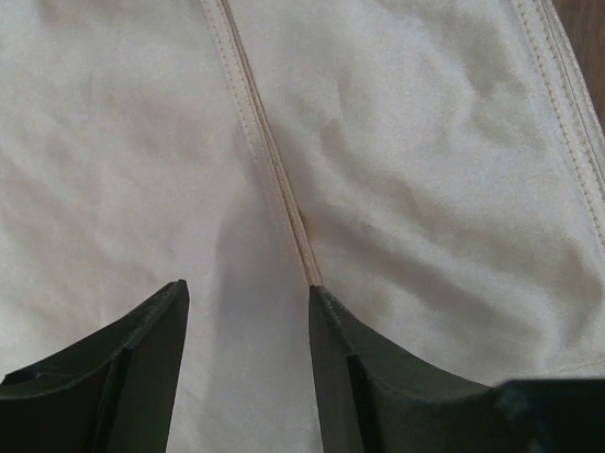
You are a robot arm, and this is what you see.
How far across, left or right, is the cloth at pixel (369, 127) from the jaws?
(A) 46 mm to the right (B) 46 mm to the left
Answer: (A) 46 mm to the right
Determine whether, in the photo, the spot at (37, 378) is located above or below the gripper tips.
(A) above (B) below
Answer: (B) below
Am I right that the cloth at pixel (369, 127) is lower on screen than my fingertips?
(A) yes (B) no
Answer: (B) no
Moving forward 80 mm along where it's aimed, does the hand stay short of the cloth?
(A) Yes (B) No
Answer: (B) No
